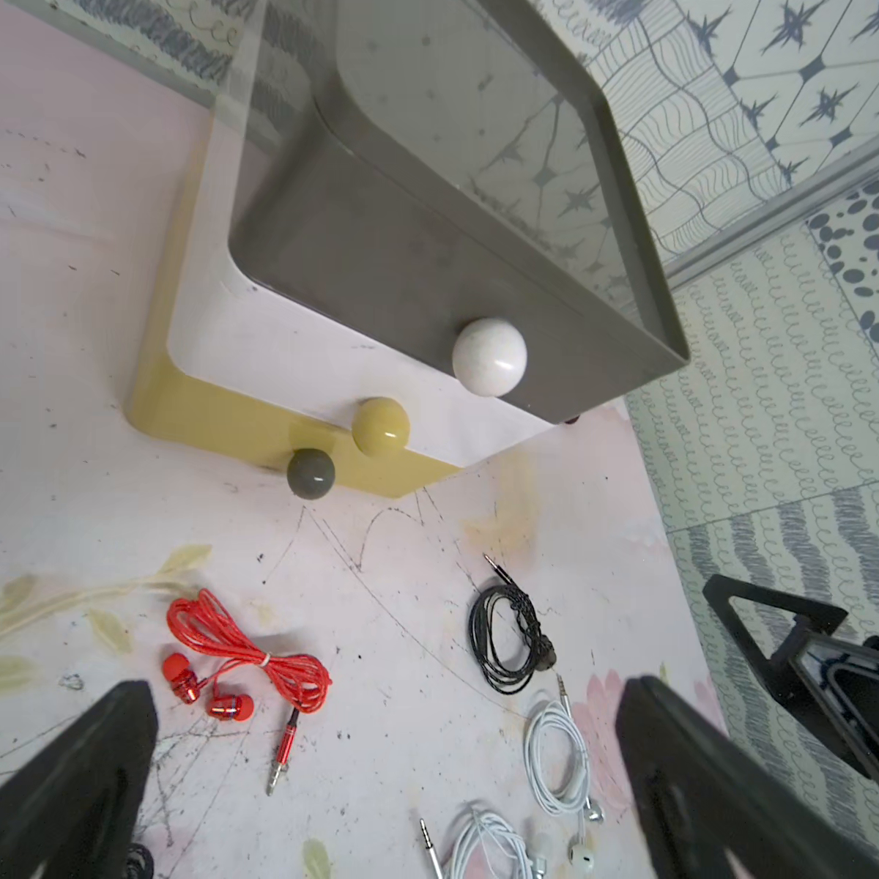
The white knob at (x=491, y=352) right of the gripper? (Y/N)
Y.

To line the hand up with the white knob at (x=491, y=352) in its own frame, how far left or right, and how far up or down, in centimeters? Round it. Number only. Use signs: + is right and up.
[4, 3]

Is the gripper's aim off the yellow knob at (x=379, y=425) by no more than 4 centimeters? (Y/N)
Y.

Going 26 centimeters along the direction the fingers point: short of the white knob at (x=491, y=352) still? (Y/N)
N.

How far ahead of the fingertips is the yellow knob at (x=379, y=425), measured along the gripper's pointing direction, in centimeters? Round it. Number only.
15

